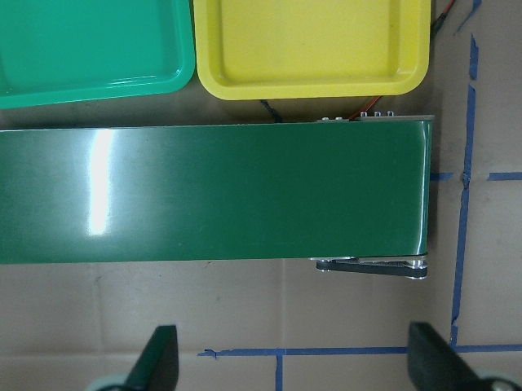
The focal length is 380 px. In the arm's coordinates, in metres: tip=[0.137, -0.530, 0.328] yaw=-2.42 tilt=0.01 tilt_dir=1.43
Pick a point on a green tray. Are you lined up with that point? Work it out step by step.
Green tray: pixel (73, 50)
Going straight down, the gripper lands at: (276, 224)
Gap right in the image ≈ -0.240 m
Gap up in the image ≈ 0.206 m
Image right, in the arm's axes = (cos(yaw), sin(yaw)) = (cos(-2.42), sin(-2.42)) = (-0.751, -0.661)
Image up, in the arm's axes = (-sin(yaw), cos(yaw)) = (0.661, -0.751)
Move = gap right × image right + gap up × image up = -0.240 × (-0.751, -0.661) + 0.206 × (0.661, -0.751) = (0.316, 0.004) m
New position = tip + move = (0.137, -0.530) + (0.316, 0.004) = (0.453, -0.526) m
Distance to move = √(0.316² + 0.004²) = 0.316 m
Lined up (within 0.02 m)? 0.316 ≥ 0.02, so no
